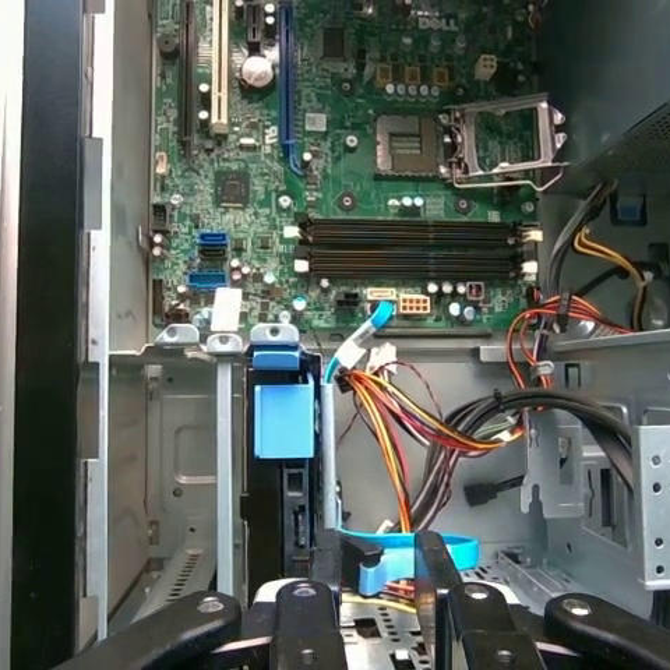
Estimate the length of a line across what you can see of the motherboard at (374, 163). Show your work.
Real size ≈ 22.5 cm
Opposite edges: (153, 160), (512, 166)
Apparent size = √((512 - 153)² + (166 - 160)²) = 359 px
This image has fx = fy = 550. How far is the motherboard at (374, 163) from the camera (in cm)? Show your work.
Depth = focal length × real size / apparent size = 550 × 22.5 / 359 = 34.5 cm
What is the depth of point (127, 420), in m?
0.300
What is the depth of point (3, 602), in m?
0.337
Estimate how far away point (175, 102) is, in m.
0.346
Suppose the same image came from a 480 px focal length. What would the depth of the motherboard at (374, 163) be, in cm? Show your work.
Depth = focal length × real size / apparent size = 480 × 22.5 / 359 = 30.1 cm
